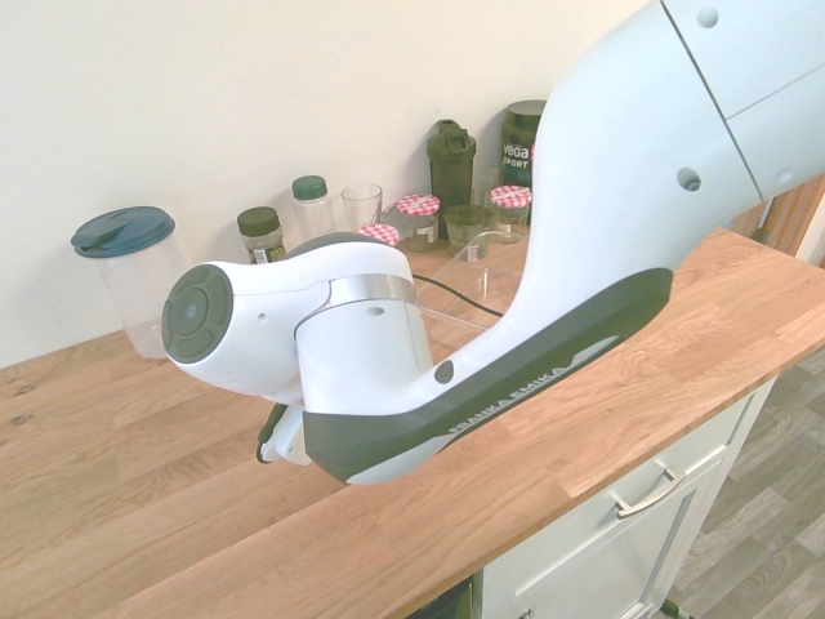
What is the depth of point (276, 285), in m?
0.342
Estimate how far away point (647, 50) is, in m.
0.207
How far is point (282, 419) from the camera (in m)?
0.486
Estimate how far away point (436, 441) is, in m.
0.314
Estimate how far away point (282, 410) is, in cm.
47.7
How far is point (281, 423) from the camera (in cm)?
48.6
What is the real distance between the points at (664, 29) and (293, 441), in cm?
42.9
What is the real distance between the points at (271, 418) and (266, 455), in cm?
4.0
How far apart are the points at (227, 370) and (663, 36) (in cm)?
30.2
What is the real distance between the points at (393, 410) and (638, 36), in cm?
22.5
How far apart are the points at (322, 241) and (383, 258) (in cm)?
4.8
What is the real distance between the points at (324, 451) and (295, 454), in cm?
19.8
